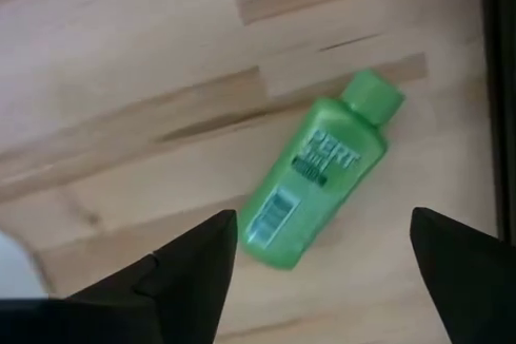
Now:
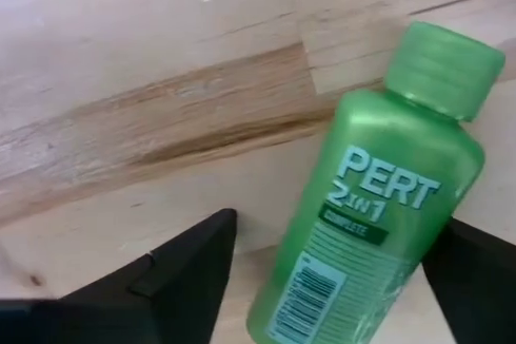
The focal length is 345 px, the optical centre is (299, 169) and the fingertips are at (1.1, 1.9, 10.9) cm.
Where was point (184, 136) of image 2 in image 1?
[186, 124]
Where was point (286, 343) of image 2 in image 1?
[256, 239]
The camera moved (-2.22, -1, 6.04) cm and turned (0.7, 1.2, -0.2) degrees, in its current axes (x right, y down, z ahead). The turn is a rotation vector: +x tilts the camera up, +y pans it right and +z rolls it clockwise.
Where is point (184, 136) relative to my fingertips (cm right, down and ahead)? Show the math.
In image 1: (186, 124)
Lens distortion: small
Without the rotation = (186, 124) rotated by (-0.7, -1.2, 0.2) degrees = (178, 128)
Shift in y = 128 - 136 = -8 px, too small to triangulate
Estimated depth: about 9.6 cm
Right of the camera = (x - centre x) * depth / focal length = (184 - 299) * 9.6 / 345 = -3.2 cm
Down from the camera = (y - centre y) * depth / focal length = (136 - 169) * 9.6 / 345 = -0.9 cm
Offset = (right, down, depth) - fingertips = (-3.2, -0.9, 9.6) - (1.1, 1.9, 10.9) = (-4.3, -2.8, -1.3) cm
Between the fingers? no
